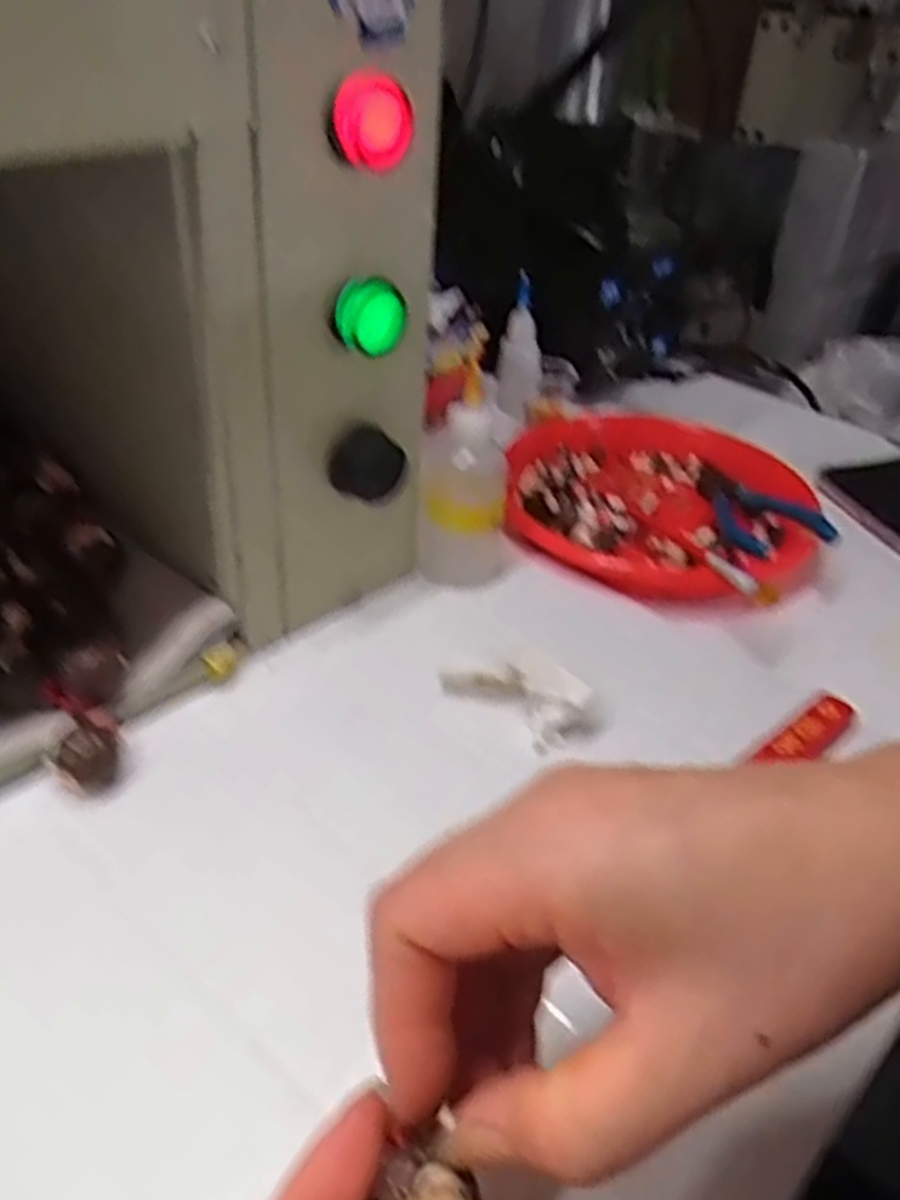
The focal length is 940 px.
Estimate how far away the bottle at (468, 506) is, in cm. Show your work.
Opposite edges: (463, 403), (462, 588)
Physical span ≈ 8.9 cm
Span in pixels = √((463 - 462)² + (588 - 403)²) = 185 px
Depth = focal length × physical span / span in pixels = 940 × 8.9 / 185 = 45.2 cm
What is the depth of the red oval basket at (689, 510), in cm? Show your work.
Opposite edges: (507, 483), (836, 537)
Physical span ≈ 18.9 cm
Span in pixels = √((836 - 507)² + (537 - 483)²) = 333 px
Depth = focal length × physical span / span in pixels = 940 × 18.9 / 333 = 53.4 cm
